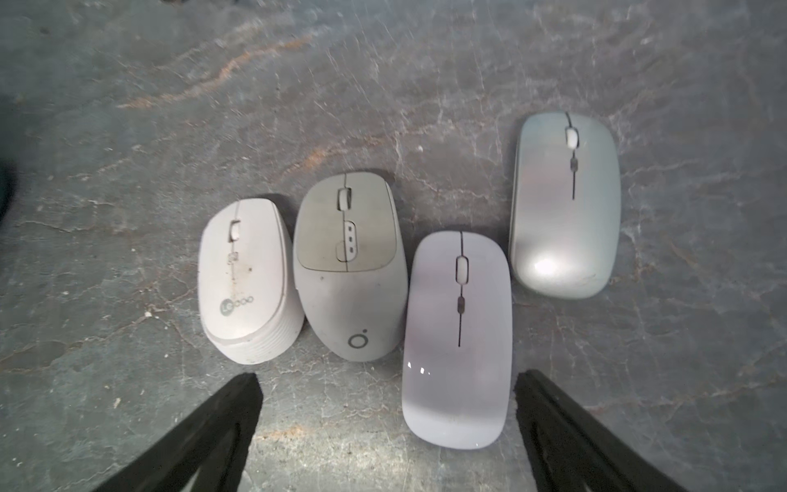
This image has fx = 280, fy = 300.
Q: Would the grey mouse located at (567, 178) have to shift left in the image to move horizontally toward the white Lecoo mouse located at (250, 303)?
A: yes
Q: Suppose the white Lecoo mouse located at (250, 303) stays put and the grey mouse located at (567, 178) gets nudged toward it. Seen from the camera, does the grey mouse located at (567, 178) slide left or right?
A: left
